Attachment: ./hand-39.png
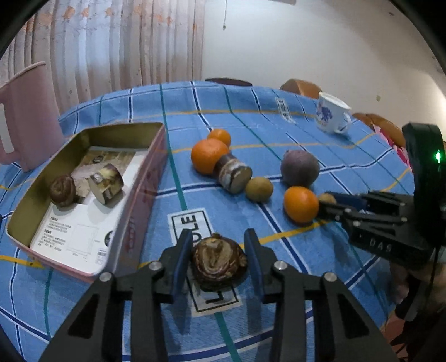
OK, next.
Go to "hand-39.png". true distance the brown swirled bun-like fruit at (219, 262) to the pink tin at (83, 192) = 18.4 cm
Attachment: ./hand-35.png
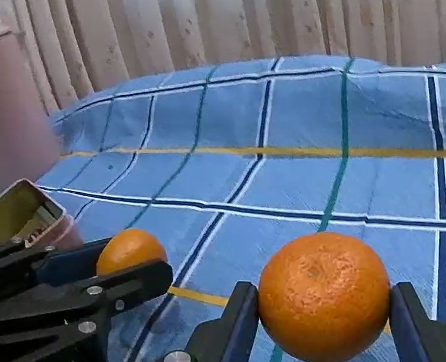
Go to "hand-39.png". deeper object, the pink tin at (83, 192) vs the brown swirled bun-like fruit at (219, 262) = the pink tin
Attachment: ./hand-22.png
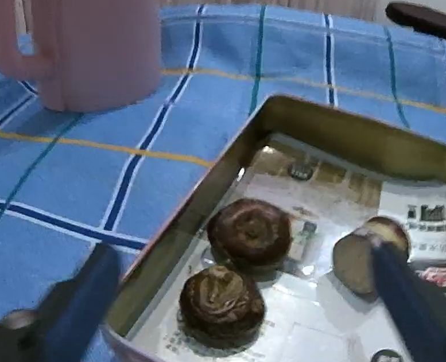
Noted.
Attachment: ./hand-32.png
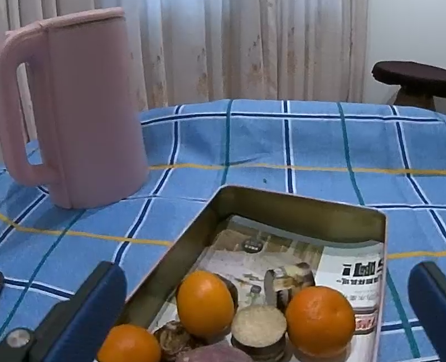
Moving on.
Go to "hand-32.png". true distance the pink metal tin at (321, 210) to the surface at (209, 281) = 12.7 cm
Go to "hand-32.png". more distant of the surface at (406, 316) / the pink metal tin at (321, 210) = the pink metal tin at (321, 210)
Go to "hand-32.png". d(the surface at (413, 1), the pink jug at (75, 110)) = 254.5 cm
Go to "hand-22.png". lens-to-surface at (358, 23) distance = 37.5 cm
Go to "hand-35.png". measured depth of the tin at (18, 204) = 33.6 cm
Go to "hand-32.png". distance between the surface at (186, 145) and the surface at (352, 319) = 33.6 cm
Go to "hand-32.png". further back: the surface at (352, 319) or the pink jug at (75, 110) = the pink jug at (75, 110)
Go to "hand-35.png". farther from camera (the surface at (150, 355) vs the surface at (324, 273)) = the surface at (150, 355)
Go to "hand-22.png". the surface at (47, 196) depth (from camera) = 21.3 cm
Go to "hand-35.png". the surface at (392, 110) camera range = 26.1 cm
